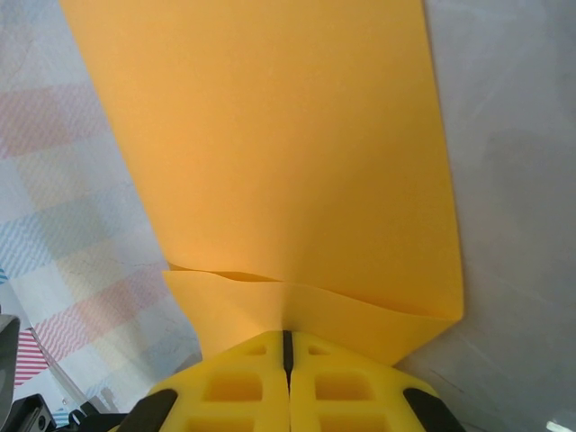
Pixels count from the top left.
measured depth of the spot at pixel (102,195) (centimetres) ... 14.2
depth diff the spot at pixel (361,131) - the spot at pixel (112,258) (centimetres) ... -10.8
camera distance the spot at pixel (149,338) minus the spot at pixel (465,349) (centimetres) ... 11.3
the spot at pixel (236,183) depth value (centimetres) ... 8.1
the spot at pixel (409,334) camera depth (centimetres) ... 6.4
